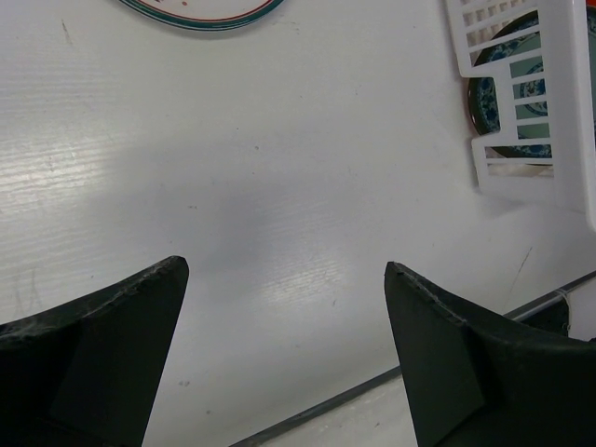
(1) If an object sitting exactly at the photo's centre swapped places with the dish rack at (562, 181), which way would the dish rack at (562, 181) move, left or right?
Solution: left
(2) Would tapping the plate at (189, 14) from the right move it closer to the middle of the image?
Solution: no
(3) Moving sideways at a steady speed, the plate at (189, 14) would exit the picture slowest by heading which way, right or left?
Solution: right
